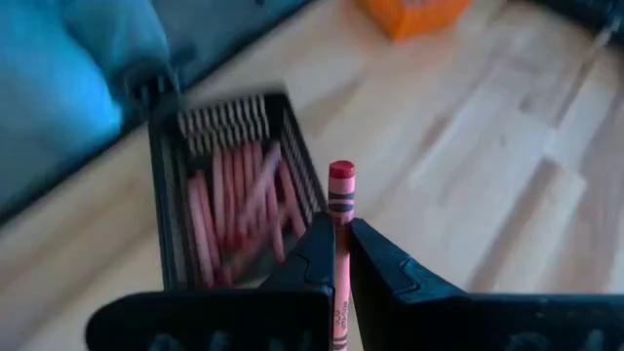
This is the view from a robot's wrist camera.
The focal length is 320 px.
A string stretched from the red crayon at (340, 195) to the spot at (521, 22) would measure 0.446 m.
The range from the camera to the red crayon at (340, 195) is 0.099 m.
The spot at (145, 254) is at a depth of 0.254 m.
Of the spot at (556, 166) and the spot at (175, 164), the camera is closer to the spot at (175, 164).
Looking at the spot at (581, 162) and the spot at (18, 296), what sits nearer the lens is the spot at (18, 296).
